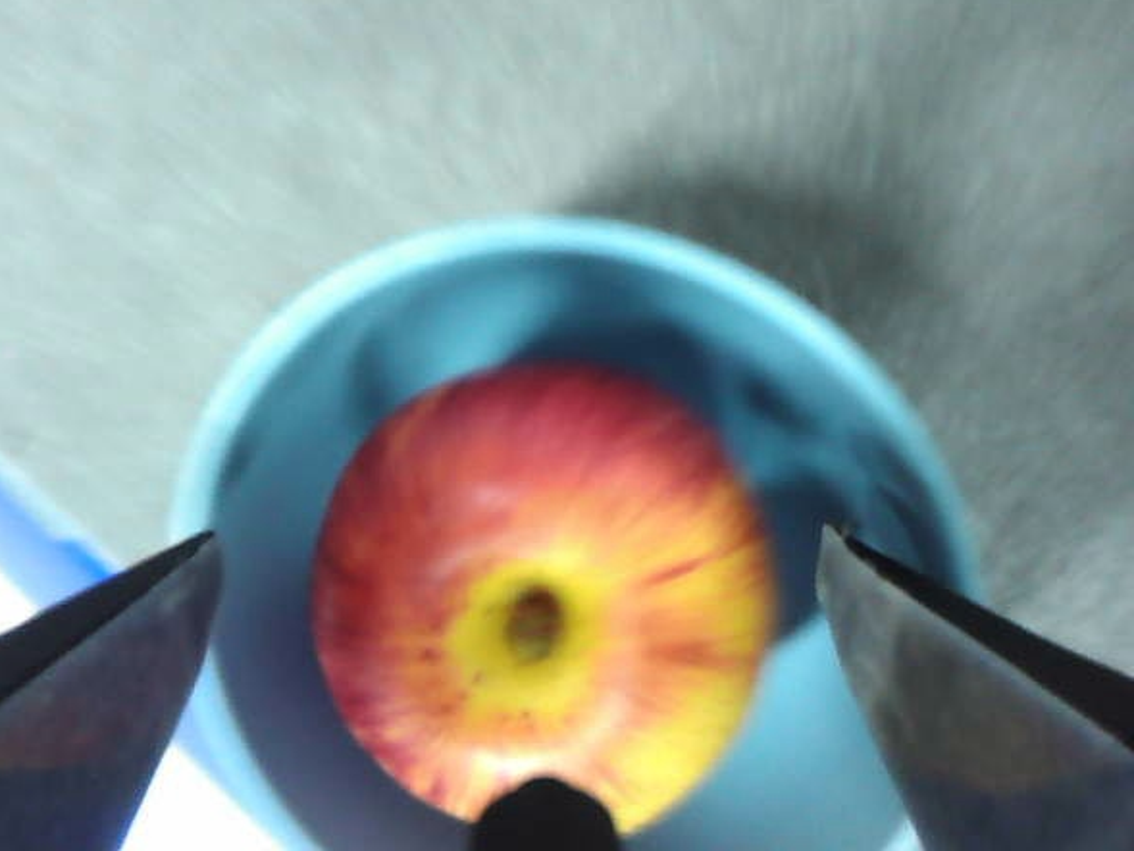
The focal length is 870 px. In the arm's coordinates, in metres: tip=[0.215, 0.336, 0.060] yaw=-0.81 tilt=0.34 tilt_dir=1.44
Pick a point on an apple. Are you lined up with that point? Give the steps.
Apple: pixel (545, 586)
Spot straight below the gripper: (532, 553)
Error right in the picture ≈ 0.004 m
Error up in the picture ≈ -0.002 m
Picture right, in the arm's axes = (cos(yaw), sin(yaw)) = (cos(-0.81), sin(-0.81)) = (0.689, -0.724)
Picture up, in the arm's axes = (-sin(yaw), cos(yaw)) = (0.724, 0.689)
Move = error right × picture right + error up × picture up = 0.004 × (0.689, -0.724) + (-0.002) × (0.724, 0.689) = (0.001, -0.004) m
Target = tip + move = (0.215, 0.336) + (0.001, -0.004) = (0.216, 0.332) m
Length of the move = √(0.001² + (-0.004)²) = 0.004 m
Lined up (within 0.02 m)? 0.004 < 0.02, so yes
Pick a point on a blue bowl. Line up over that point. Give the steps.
Blue bowl: pixel (828, 445)
Spot straight below the gripper: (532, 553)
Error right in the picture ≈ 0.045 m
Error up in the picture ≈ 0.015 m
Picture right, in the arm's axes = (cos(yaw), sin(yaw)) = (cos(-0.81), sin(-0.81)) = (0.689, -0.724)
Picture up, in the arm's axes = (-sin(yaw), cos(yaw)) = (0.724, 0.689)
Move = error right × picture right + error up × picture up = 0.045 × (0.689, -0.724) + 0.015 × (0.724, 0.689) = (0.042, -0.022) m
Target = tip + move = (0.215, 0.336) + (0.042, -0.022) = (0.257, 0.314) m
Length of the move = √(0.042² + (-0.022)²) = 0.047 m
Lined up before the move (within 0.02 m)? 0.047 ≥ 0.02, so no
